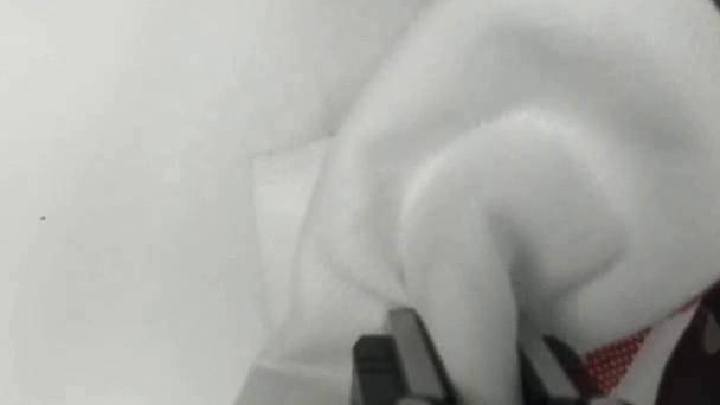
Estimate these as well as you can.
Q1. Of the point at <336, 36> and the point at <534, 60>, which has the smaller depth?
A) the point at <336, 36>
B) the point at <534, 60>
A1. B) the point at <534, 60>

Q2. distance from camera to the point at <415, 100>?
A) 9.9 centimetres
B) 17.1 centimetres
A2. B) 17.1 centimetres

Q3. Estimate how far from the lens the point at <507, 235> is.
A) 3.6 centimetres
B) 16.7 centimetres
C) 7.7 centimetres
D) 1.6 centimetres
A3. B) 16.7 centimetres

Q4. Tell me how far into the scene the point at <248, 336> sits, measured from the camera.
A) 16.4 centimetres
B) 31.8 centimetres
C) 8.4 centimetres
A4. B) 31.8 centimetres

Q5. Q: distance between the point at <248, 336> and the point at <415, 100>?
A) 17.1 centimetres
B) 4.1 centimetres
C) 8.4 centimetres
D) 34.9 centimetres
A5. A) 17.1 centimetres

